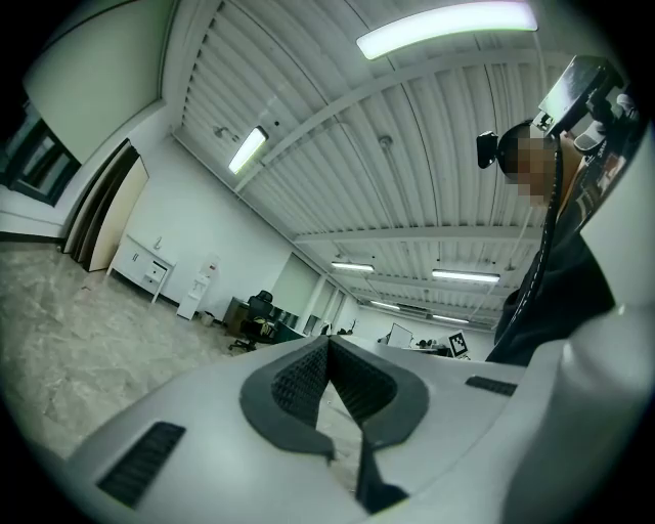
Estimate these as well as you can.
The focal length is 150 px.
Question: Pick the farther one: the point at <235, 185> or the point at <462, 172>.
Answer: The point at <235, 185>.

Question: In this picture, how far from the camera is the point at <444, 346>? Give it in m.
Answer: 0.33 meters.

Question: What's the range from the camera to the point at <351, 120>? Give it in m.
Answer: 1.29 meters.

